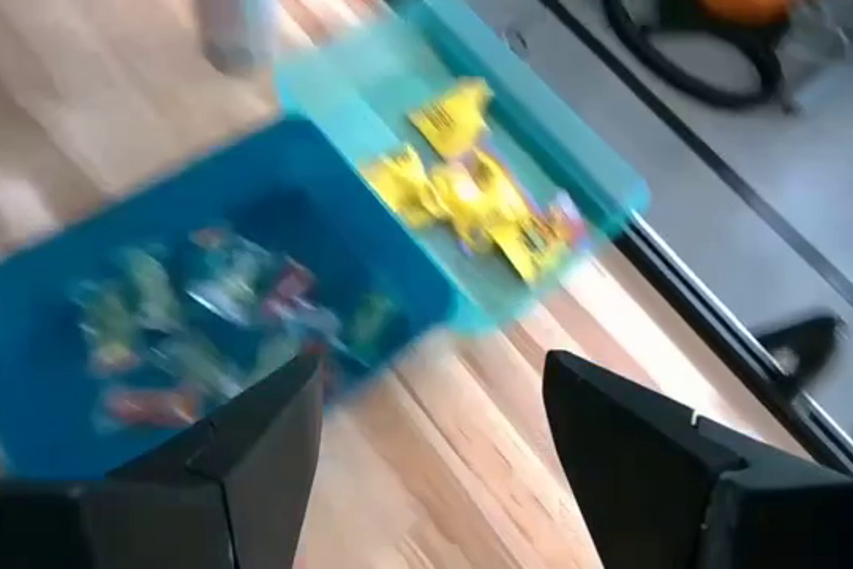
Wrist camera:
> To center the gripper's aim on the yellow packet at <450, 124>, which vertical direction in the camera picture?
up
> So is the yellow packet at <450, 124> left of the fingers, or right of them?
right
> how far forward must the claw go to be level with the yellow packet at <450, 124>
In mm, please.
366
